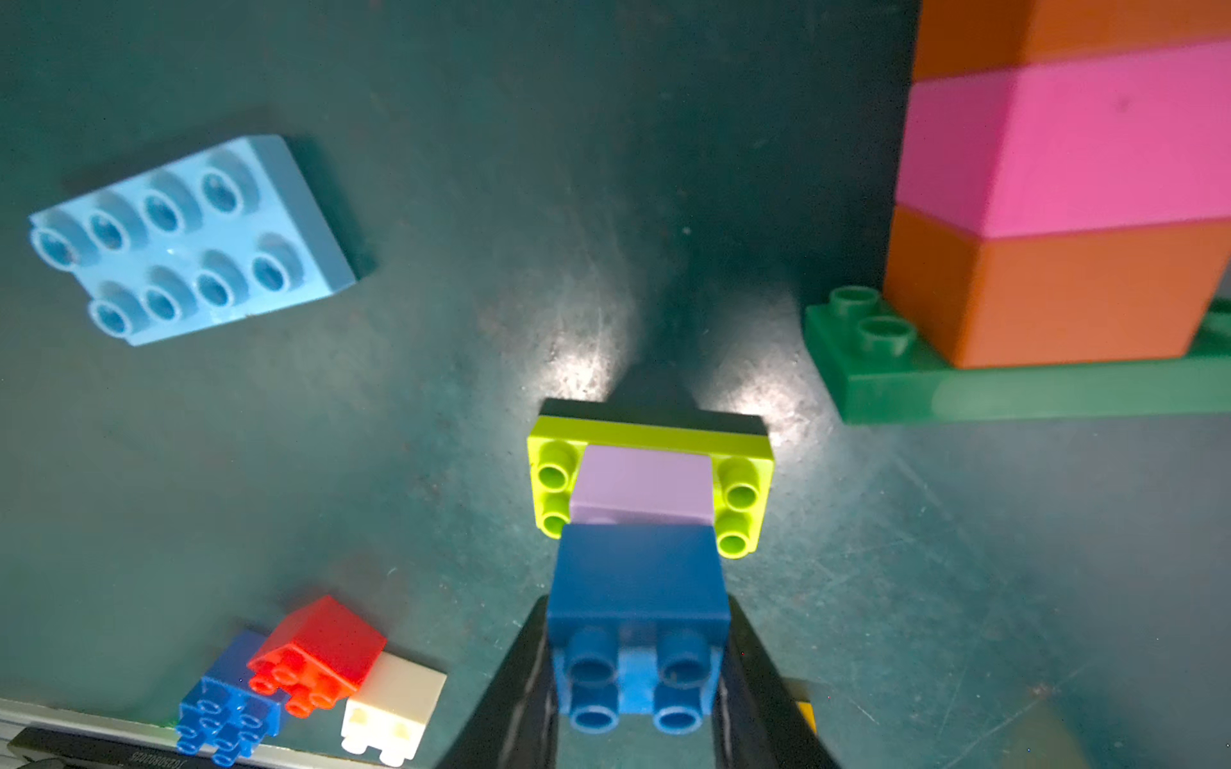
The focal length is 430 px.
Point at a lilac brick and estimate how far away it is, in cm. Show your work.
Position in the image: (635, 484)
Edge pixels: (575, 484), (713, 486)
Span in pixels = √((713 − 575)² + (486 − 484)²) = 138 px
Real span ≈ 3.0 cm
Depth = focal length × real span / span in pixels = 430 × 3.0 / 138 = 9.3 cm
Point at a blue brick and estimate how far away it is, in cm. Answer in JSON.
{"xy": [202, 244], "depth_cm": 9.9}
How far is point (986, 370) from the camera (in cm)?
7.0
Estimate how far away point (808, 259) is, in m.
0.10
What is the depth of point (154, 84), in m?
0.10
